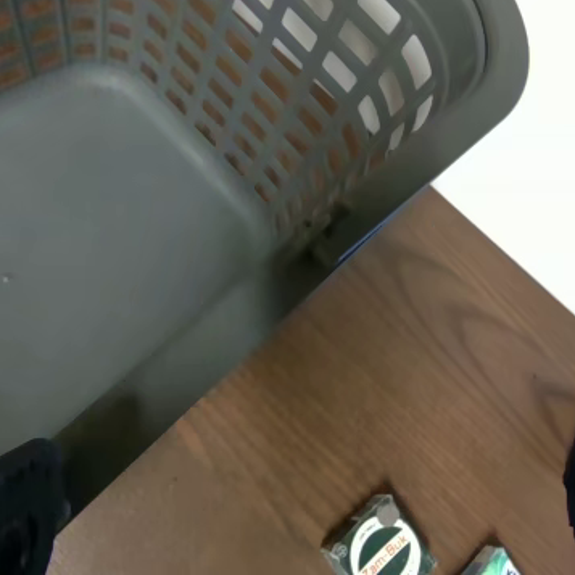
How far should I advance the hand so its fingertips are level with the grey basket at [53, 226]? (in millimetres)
276 mm ahead.
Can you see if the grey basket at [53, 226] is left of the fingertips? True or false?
True.
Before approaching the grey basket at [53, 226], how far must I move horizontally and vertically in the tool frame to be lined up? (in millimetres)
You'd move 180 mm to the left and 51 mm down.
